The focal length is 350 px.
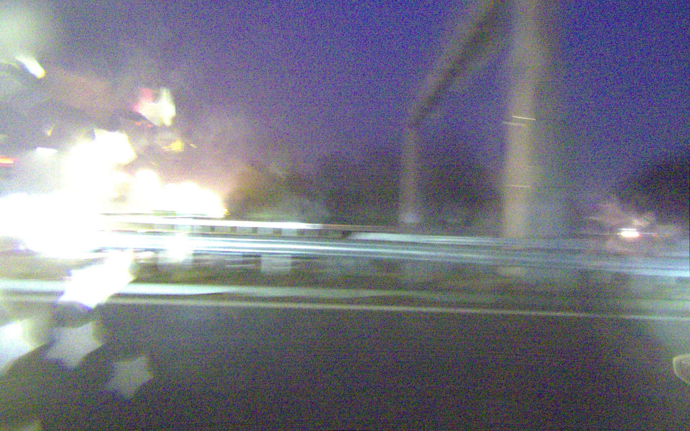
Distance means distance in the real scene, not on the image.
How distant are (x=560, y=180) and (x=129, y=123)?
26292 mm

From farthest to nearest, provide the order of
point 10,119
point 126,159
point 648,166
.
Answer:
1. point 648,166
2. point 126,159
3. point 10,119

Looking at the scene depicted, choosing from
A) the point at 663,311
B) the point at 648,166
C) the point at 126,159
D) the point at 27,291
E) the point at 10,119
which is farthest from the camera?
the point at 648,166

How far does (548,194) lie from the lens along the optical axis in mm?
6856

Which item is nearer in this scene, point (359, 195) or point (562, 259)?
point (562, 259)

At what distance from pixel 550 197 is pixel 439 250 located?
8.10ft

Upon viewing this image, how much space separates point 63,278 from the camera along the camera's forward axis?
6.03 metres

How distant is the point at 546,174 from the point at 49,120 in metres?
19.7

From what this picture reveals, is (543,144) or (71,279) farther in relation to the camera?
(543,144)

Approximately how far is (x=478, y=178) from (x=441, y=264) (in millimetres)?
25694

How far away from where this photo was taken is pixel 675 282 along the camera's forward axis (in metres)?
7.57

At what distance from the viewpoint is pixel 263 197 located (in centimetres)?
3300

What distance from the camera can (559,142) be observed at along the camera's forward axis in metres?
6.86

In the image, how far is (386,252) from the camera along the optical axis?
6.55 metres

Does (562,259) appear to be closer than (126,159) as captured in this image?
Yes

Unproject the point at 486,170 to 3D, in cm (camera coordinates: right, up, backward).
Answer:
(1327, 440, -3378)

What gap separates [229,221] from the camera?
20729 mm

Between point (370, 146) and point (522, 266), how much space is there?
31320mm

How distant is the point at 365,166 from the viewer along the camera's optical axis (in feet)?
117

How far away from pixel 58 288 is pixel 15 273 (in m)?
0.66

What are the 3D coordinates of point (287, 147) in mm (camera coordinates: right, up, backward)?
(-6022, 6873, -35596)

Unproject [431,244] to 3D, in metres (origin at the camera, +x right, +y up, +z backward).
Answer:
(1.55, -0.46, -6.53)

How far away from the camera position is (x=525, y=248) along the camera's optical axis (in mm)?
6783
